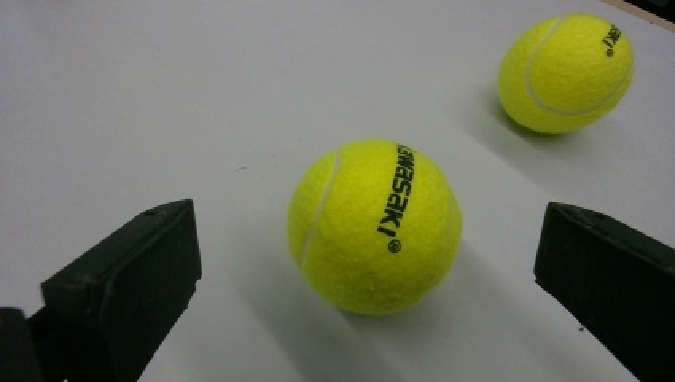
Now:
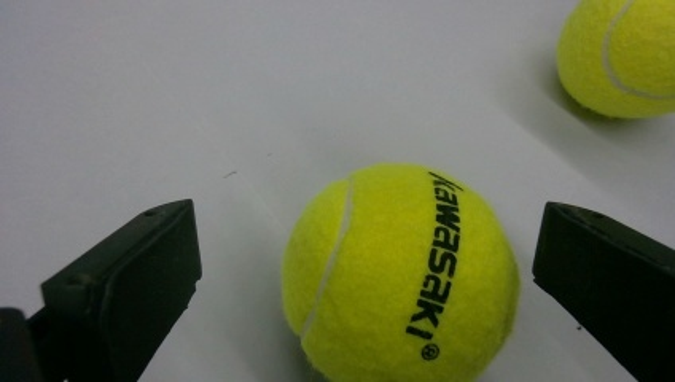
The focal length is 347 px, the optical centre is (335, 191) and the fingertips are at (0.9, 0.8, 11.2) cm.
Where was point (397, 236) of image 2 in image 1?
[371, 170]
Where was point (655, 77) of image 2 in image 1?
[561, 97]
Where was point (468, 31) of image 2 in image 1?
[430, 71]
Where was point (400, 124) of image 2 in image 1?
[378, 135]
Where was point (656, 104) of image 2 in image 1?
[567, 118]
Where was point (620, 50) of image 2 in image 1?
[536, 78]
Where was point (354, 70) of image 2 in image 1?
[341, 94]
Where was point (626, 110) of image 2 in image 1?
[548, 124]
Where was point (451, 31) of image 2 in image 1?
[417, 70]
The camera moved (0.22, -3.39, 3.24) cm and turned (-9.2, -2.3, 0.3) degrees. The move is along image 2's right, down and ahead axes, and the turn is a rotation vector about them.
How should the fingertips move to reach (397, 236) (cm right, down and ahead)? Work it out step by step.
Match in image 1: (371, 170)
Lens distortion: small
Corrected for the turn = (371, 170) rotated by (9.2, 2.3, -0.3) degrees = (386, 113)
Shift in y = 113 - 236 = -123 px
Pixels from centre = 113 - 191 = -78 px
Depth = (focal length * move down - pixels from centre * move ahead) / shift = (347 * (-3.39) - (-78) * 3.24) / (-123) = (-1176.33 - (-252.72)) / (-123) = -923.61 / (-123) = 7.5 cm
Right of the camera = (x - centre x) * depth / focal length = (397 - 335) * 7.5 / 347 = 1.3 cm
Down from the camera = (y - centre y) * depth / focal length = (236 - 191) * 7.5 / 347 = 1.0 cm
Offset = (right, down, depth) - fingertips = (1.3, 1.0, 7.5) - (0.9, 0.8, 11.2) = (0.4, 0.2, -3.7) cm
Between the fingers? maybe
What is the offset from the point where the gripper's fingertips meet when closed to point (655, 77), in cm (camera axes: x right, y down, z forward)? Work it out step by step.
Match in image 1: (561, 97)
Lens distortion: small
Corrected for the turn = (561, 97) rotated by (9.2, 2.3, -0.3) degrees = (595, 29)
Shift in x = 595 - 655 = -60 px
Pixels from centre = 595 - 335 = 260 px
Depth = (focal length * move right - pixels from centre * move ahead) / shift = (347 * 0.22 - 260 * 3.24) / (-60) = (76.34 - 842.4) / (-60) = -766.06 / (-60) = 12.8 cm
Right of the camera = (x - centre x) * depth / focal length = (655 - 335) * 12.8 / 347 = 11.8 cm
Down from the camera = (y - centre y) * depth / focal length = (77 - 191) * 12.8 / 347 = -4.2 cm
Offset = (right, down, depth) - fingertips = (11.8, -4.2, 12.8) - (0.9, 0.8, 11.2) = (10.9, -5.0, 1.6) cm
Between the fingers? no
